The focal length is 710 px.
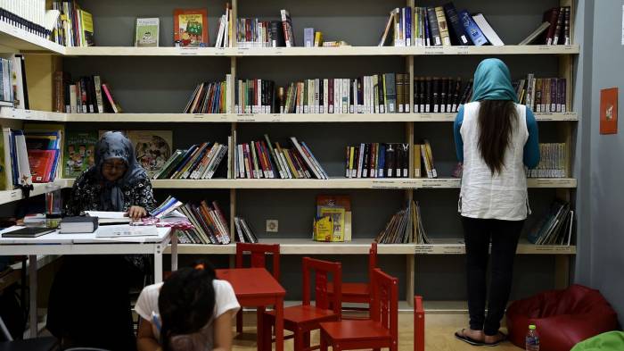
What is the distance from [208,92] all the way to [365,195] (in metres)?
1.33

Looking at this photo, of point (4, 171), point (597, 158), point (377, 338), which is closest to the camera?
point (377, 338)

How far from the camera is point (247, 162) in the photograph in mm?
4793

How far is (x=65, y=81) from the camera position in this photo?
15.7 feet

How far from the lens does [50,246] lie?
3182 millimetres

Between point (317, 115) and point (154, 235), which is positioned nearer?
point (154, 235)

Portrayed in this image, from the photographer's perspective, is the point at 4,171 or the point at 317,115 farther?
the point at 317,115

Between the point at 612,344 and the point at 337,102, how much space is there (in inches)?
88.8

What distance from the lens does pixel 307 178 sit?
4828 millimetres

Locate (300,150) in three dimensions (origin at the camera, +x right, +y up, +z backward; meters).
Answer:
(-0.08, 0.17, -4.79)

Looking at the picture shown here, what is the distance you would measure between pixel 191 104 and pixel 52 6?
1.10 meters

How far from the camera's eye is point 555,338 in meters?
3.96

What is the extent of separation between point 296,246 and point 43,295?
5.86 ft

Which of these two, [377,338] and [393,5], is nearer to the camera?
[377,338]

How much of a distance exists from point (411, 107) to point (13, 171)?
2485 millimetres

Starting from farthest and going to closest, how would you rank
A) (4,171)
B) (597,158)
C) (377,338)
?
(597,158), (4,171), (377,338)

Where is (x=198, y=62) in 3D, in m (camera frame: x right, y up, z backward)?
(-0.80, 0.79, -5.01)

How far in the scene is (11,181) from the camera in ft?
12.4

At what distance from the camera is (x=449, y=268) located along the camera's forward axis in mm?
5070

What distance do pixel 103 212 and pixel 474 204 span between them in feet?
6.86

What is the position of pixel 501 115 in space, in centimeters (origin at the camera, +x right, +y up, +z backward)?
(108, 34, -404)

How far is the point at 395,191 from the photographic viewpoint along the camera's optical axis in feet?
16.6

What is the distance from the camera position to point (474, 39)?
4742 mm
